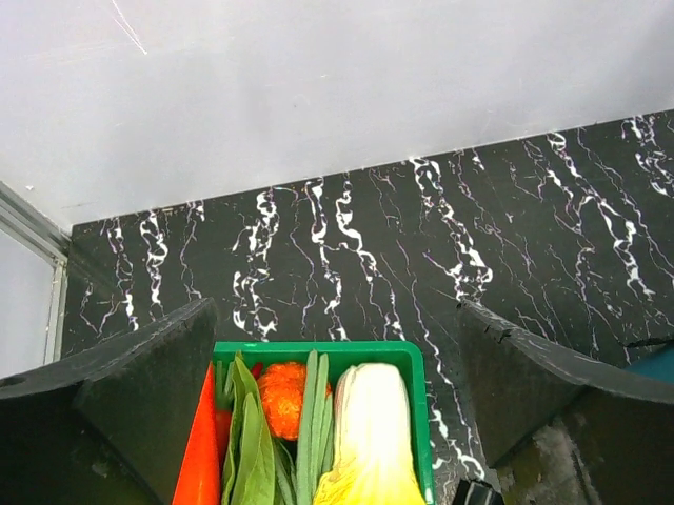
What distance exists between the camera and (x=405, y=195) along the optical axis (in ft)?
1.916

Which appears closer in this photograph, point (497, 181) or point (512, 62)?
point (512, 62)

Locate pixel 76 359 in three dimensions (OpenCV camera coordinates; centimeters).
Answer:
(-5.7, 2.2, 8.8)

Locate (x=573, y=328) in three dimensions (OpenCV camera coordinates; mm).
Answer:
(280, 86, 485)

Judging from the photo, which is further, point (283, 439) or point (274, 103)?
point (274, 103)

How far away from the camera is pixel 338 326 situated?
0.494m

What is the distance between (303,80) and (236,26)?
9.3cm

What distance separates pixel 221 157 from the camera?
1.730 ft

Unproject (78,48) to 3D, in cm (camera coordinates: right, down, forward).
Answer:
(-23.8, -19.0, 37.1)

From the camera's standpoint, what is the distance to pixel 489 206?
1.871 ft

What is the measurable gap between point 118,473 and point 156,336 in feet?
0.103

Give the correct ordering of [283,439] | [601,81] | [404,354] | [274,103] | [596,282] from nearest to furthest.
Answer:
[283,439]
[404,354]
[274,103]
[596,282]
[601,81]

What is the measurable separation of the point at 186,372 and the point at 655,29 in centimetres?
66.4

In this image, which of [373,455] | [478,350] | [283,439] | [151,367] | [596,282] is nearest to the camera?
[151,367]

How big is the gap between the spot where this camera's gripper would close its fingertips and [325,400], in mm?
271

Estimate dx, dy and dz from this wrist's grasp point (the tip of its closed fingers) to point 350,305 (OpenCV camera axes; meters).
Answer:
(0.016, 0.041, 0.357)

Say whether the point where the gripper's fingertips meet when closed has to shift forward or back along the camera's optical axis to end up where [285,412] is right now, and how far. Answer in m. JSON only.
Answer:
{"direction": "forward", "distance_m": 0.231}

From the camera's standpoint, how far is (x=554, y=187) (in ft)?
1.912

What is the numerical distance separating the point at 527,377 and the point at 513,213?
20.40 inches

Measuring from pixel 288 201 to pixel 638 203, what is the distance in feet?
1.609

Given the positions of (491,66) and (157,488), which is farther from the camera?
(491,66)

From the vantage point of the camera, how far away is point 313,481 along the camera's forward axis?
0.350 m

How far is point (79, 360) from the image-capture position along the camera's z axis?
0.087m

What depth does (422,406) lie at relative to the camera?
39.1cm

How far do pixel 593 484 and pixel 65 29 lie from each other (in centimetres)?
46.6

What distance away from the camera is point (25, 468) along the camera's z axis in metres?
0.062

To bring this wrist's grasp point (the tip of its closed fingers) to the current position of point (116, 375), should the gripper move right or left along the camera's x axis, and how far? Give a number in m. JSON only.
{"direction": "left", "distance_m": 0.044}
